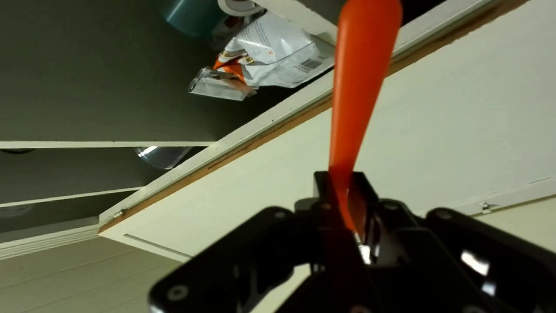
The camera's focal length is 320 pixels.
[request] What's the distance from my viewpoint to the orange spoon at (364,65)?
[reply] ~118 mm
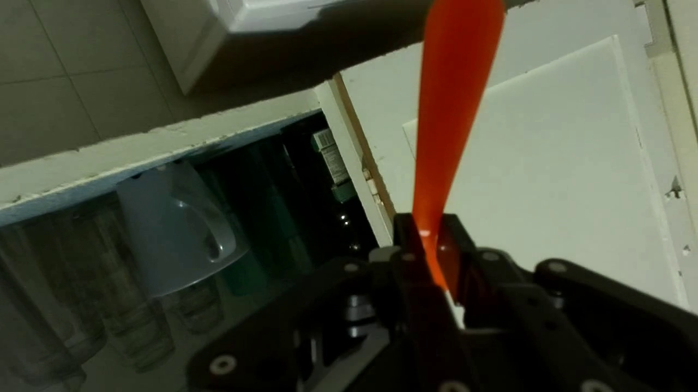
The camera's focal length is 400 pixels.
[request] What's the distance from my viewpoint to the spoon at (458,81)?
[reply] ~126 mm
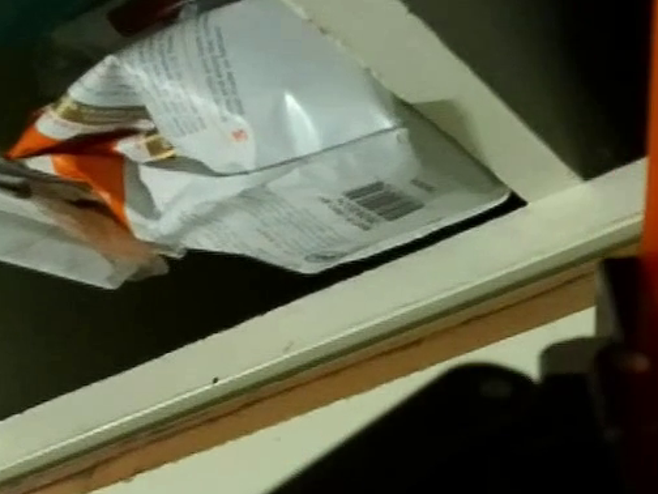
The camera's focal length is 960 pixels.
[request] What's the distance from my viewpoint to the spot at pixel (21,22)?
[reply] ~357 mm
